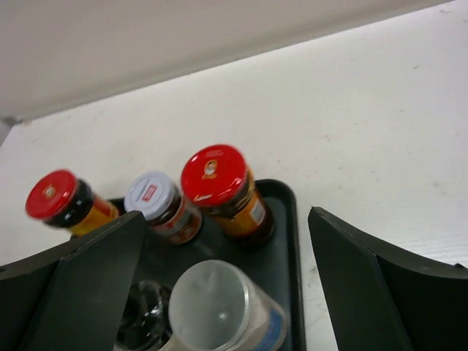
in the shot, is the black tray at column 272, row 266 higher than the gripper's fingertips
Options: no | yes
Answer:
no
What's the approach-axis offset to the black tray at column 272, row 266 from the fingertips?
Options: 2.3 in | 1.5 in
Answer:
2.3 in
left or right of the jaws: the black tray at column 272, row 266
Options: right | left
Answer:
right
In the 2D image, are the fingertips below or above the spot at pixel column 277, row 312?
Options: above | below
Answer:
above
